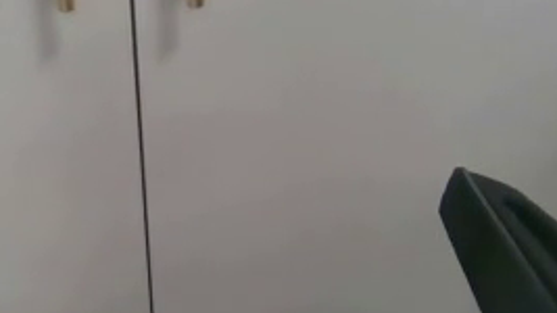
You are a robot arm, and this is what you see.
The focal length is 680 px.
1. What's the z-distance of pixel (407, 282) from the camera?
About 59.0 cm
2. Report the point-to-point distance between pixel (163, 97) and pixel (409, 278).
About 27.0 cm
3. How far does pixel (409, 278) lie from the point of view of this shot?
About 58.7 cm
